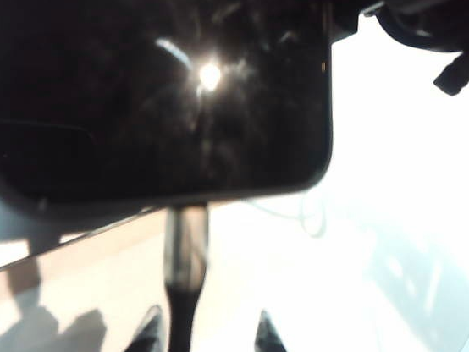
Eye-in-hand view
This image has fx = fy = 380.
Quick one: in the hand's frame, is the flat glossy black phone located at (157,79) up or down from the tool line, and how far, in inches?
2.3 up

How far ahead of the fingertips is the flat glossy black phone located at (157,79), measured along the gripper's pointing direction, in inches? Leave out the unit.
0.5

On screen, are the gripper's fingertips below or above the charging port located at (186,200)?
below

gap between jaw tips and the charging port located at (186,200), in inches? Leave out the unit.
1.4

